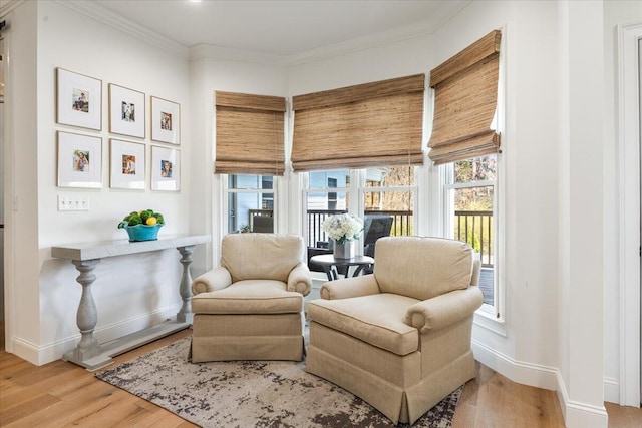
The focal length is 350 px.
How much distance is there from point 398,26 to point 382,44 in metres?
0.22

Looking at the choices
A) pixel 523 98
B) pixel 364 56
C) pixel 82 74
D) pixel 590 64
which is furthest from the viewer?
pixel 364 56

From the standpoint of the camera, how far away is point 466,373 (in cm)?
225

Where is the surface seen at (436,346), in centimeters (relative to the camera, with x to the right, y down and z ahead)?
(66, 76, 200)

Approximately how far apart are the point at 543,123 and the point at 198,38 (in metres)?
3.10

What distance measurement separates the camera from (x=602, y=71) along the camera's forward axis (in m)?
1.78

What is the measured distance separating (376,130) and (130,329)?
289cm

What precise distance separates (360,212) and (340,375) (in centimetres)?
175

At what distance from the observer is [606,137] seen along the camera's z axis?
78.5 inches

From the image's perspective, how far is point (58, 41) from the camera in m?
2.63

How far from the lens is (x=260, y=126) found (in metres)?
3.75

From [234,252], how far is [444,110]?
217cm

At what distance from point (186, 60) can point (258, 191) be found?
156cm

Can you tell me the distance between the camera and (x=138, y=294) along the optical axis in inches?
127

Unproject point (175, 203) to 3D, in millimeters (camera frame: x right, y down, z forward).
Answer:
(-1489, -102, 3570)

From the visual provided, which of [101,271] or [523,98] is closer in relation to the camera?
[523,98]

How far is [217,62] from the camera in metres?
3.62

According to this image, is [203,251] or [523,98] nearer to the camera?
[523,98]

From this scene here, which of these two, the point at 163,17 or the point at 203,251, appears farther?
the point at 203,251

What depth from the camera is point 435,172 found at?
10.1 ft

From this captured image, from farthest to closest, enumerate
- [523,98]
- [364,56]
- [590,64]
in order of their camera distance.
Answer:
1. [364,56]
2. [523,98]
3. [590,64]

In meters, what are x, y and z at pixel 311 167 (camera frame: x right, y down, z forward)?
(-0.10, -0.48, 3.64)

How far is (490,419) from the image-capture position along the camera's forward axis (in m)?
1.89
